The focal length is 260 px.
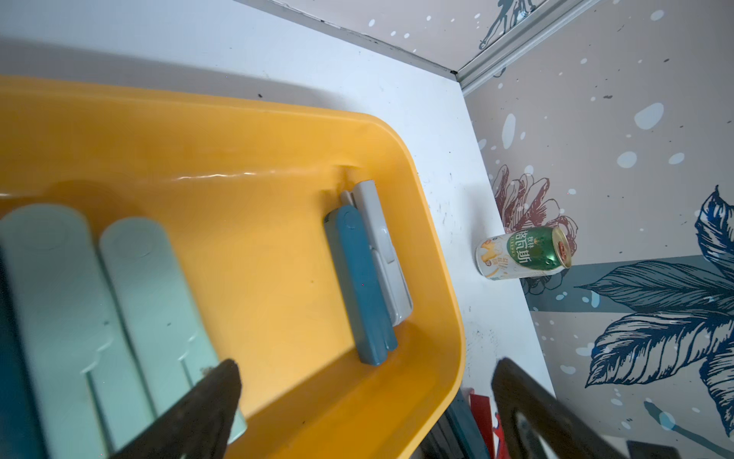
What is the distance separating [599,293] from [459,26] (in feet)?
1.699

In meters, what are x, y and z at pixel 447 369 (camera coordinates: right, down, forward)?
(0.076, 0.126, 0.239)

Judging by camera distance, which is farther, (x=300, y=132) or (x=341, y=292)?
(x=341, y=292)

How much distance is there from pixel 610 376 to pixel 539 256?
13.19 inches

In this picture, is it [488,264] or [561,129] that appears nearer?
[488,264]

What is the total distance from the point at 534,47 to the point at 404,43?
261mm

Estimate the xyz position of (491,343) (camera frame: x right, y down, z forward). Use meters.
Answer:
(0.197, 0.175, 0.402)

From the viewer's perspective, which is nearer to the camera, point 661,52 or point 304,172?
point 304,172

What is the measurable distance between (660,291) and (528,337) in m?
0.202

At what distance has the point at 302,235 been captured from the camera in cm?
24.4

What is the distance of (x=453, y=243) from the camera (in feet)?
1.314

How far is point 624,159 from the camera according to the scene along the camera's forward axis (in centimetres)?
41.7

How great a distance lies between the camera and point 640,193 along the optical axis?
16.09 inches

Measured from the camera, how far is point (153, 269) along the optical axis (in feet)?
0.498

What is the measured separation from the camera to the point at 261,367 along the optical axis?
198 mm

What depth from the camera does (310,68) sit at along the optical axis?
303 millimetres

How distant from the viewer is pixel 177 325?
0.153m
